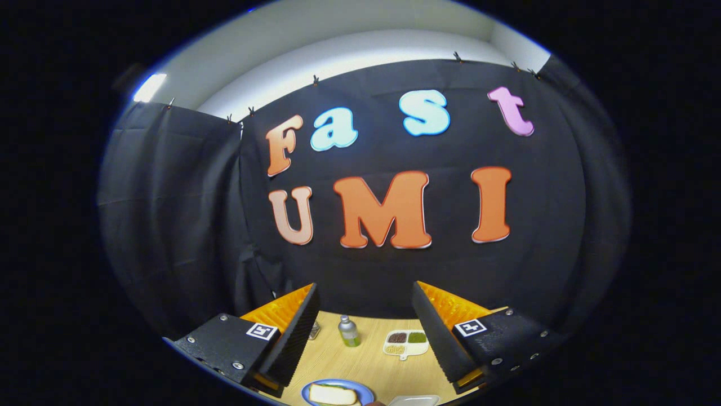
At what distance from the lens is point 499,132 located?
0.496 m

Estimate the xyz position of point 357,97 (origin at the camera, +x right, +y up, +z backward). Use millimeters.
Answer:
(-36, 580, -687)

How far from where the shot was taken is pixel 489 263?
0.569 m

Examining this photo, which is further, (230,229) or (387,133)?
(230,229)

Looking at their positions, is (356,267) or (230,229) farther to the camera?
(230,229)

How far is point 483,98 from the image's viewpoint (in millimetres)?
488

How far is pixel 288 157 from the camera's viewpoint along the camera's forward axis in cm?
88.2

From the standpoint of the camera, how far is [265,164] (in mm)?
976

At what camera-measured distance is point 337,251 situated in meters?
0.824

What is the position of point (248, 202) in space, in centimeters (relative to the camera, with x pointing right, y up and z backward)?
(-79.2, 5.9, -107.8)

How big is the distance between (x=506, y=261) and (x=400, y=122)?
2.457ft

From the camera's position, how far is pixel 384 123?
2.161ft

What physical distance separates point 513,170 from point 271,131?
49.14 inches

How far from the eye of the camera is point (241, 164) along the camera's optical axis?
42.57 inches

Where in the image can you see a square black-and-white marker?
[261,331]

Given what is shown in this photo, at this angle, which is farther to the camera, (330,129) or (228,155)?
(228,155)

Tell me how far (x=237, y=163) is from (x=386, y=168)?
1.097 meters

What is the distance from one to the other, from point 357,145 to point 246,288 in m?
1.221
